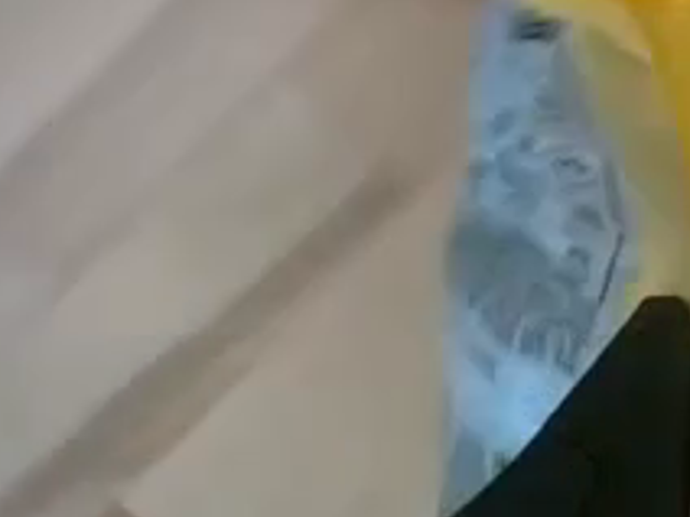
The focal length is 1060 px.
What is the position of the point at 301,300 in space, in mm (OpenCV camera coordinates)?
(-10, 11, 286)

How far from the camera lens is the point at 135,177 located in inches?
11.17

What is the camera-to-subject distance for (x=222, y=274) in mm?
286

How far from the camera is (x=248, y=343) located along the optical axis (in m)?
0.288

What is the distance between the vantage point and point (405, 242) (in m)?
0.284

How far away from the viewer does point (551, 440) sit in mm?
73

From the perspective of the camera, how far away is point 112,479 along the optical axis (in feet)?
0.959

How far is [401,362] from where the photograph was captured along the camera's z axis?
0.942ft

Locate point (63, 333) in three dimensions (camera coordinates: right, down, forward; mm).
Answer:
(-68, 18, 289)

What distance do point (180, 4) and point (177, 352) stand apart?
0.089 metres

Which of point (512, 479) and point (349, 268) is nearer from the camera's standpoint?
point (512, 479)

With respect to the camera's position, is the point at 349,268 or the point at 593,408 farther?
the point at 349,268

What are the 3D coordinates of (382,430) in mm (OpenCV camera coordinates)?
(11, 45, 289)

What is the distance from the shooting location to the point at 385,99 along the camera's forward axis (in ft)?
0.918

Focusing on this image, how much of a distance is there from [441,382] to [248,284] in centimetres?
5.6

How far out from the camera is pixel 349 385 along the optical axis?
0.946ft

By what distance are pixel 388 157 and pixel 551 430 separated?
0.692 ft

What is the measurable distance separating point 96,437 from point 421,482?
0.083 meters

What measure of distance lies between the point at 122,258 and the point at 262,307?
37 millimetres

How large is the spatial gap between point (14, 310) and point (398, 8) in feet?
0.401

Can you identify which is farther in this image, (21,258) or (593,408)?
(21,258)
